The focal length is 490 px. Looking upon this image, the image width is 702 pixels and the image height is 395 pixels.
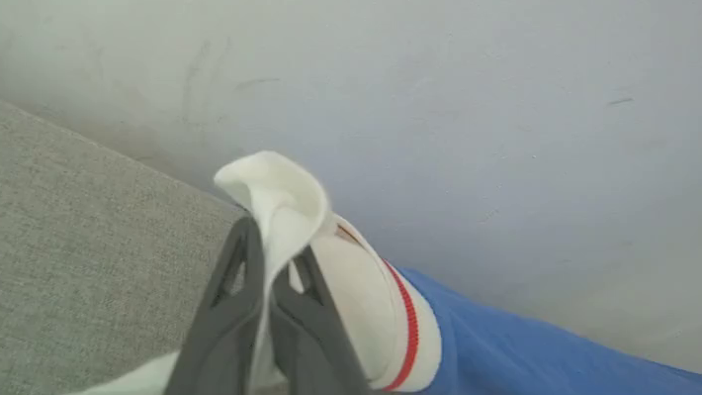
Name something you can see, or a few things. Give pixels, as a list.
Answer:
- garment (594, 388)

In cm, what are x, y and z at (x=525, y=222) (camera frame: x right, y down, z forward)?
(13.6, 1.9, 41.7)

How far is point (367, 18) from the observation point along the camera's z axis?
28.0 cm

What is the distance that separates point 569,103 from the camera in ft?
1.063

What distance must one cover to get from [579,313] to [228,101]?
0.402m

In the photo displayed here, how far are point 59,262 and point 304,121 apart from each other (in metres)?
0.198

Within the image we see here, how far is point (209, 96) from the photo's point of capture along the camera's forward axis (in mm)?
325

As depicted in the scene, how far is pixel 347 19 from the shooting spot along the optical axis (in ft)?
0.920

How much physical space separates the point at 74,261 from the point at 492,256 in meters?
0.357

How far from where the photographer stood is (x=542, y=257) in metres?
0.453

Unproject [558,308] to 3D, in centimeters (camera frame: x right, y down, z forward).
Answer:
(19.7, 10.6, 51.4)

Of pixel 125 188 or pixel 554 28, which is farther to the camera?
pixel 554 28

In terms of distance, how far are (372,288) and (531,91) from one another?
219mm

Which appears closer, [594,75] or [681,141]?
[594,75]

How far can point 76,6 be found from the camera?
27.1 centimetres

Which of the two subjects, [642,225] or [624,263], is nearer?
[642,225]

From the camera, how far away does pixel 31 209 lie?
0.179m

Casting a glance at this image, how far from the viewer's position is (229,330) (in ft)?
0.239
